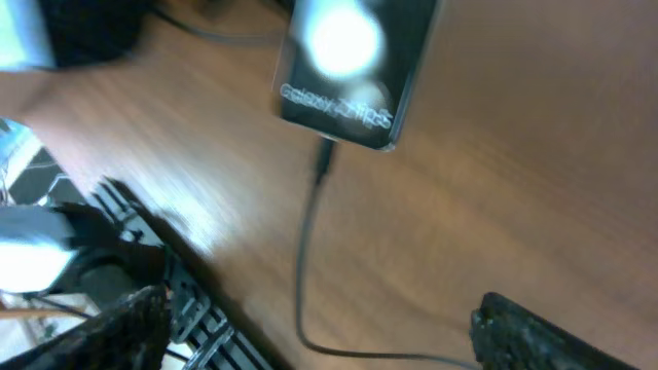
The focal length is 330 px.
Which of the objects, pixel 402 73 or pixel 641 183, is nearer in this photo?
pixel 402 73

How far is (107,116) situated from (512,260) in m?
0.670

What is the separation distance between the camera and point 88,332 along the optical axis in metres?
0.066

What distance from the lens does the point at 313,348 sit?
36.9 centimetres

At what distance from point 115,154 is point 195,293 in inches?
12.34

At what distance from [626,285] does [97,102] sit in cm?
81.1

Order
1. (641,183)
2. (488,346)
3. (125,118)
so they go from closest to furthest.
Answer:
(488,346), (641,183), (125,118)

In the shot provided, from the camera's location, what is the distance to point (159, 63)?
23.56 inches

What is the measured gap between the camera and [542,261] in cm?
32.7

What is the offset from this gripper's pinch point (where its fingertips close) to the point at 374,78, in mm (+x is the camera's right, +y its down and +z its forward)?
(22, -81, 52)

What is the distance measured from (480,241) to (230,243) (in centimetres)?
30.4

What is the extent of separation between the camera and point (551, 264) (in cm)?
32.4

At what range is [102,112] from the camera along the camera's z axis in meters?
0.607

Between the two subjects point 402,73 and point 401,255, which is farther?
point 401,255

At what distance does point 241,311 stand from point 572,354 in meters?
0.400

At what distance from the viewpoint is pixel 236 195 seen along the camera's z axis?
46.2cm

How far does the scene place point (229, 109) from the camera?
51.3cm

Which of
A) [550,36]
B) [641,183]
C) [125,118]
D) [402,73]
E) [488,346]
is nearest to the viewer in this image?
[488,346]

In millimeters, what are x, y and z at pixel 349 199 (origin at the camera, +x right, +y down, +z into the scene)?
(28, 20, 409)

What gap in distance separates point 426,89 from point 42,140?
70.6 centimetres

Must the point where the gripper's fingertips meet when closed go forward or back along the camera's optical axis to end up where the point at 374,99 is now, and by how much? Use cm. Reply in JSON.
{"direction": "forward", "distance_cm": 5.3}

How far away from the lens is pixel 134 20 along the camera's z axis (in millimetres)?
212

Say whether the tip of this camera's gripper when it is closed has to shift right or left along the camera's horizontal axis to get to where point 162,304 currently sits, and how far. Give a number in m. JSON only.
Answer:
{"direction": "left", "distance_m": 0.043}

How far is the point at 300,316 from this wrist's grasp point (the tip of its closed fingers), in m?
0.314

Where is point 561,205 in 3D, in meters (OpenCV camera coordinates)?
(0.241, 0.022, 0.337)

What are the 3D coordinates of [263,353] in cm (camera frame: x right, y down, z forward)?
(-7.2, 19.6, 38.5)

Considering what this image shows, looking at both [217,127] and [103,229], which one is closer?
[103,229]
